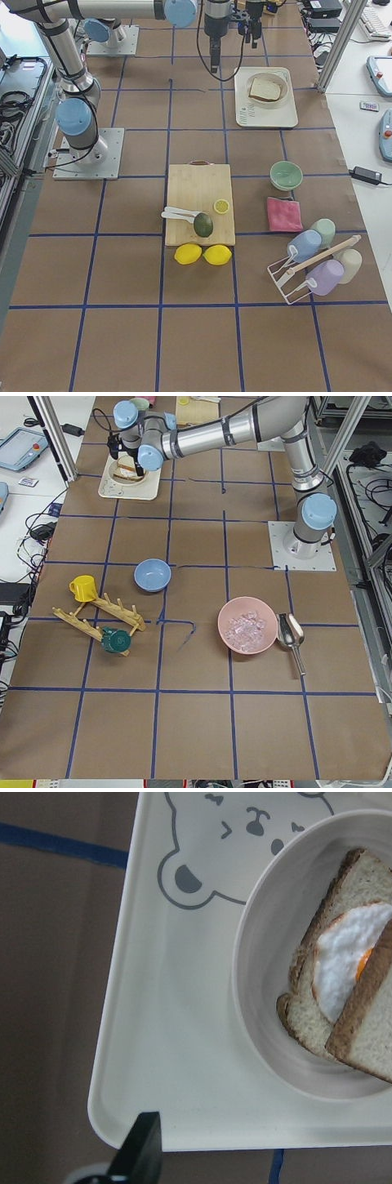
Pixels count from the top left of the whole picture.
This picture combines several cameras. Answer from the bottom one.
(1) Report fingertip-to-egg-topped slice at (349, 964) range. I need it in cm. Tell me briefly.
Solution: approx 12.4 cm
